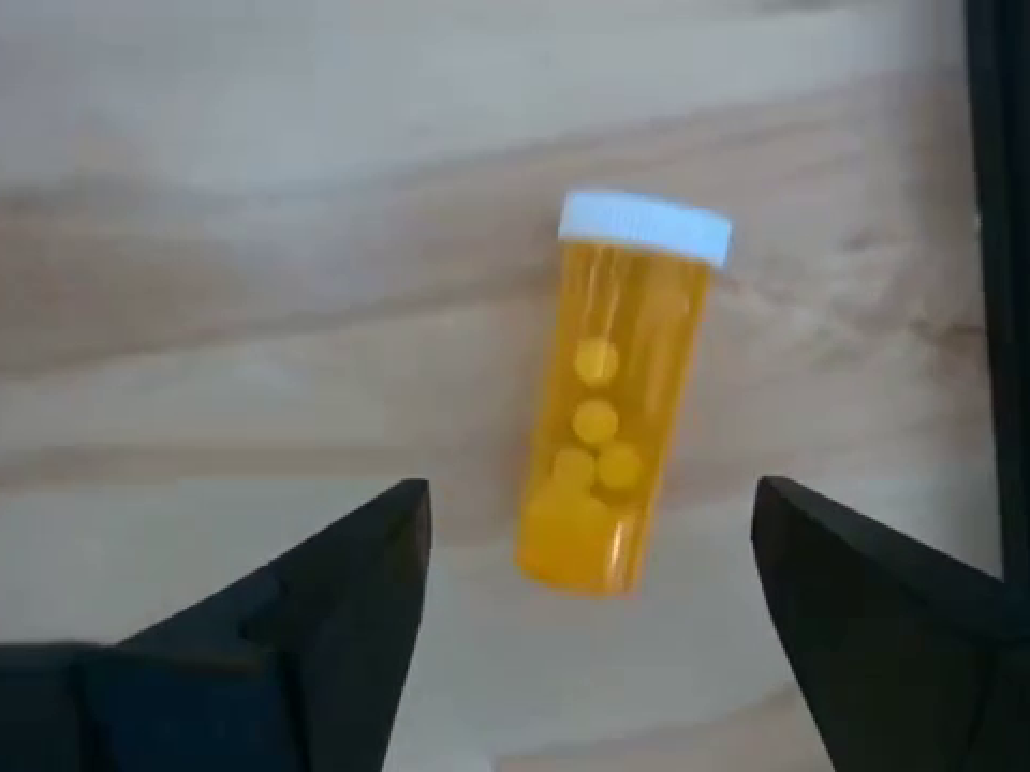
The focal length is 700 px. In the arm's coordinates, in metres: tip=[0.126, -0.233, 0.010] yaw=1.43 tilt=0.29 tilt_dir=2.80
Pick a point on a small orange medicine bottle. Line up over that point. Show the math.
Small orange medicine bottle: at (606, 419)
Going straight down, the gripper lands at: (591, 495)
Gap right in the picture ≈ 0.002 m
Gap up in the picture ≈ 0.012 m
Picture right, in the arm's axes = (cos(yaw), sin(yaw)) = (cos(1.43), sin(1.43)) = (0.140, 0.990)
Picture up, in the arm's axes = (-sin(yaw), cos(yaw)) = (-0.990, 0.140)
Move = gap right * picture right + gap up * picture up = 0.002 * (0.140, 0.990) + 0.012 * (-0.990, 0.140) = (-0.012, 0.004) m
New position = tip + move = (0.126, -0.233) + (-0.012, 0.004) = (0.114, -0.229) m
Distance to move = sqrt((-0.012)^2 + 0.004^2) = 0.013 m
Lined up already (within 0.02 m)? 0.013 < 0.02, so yes
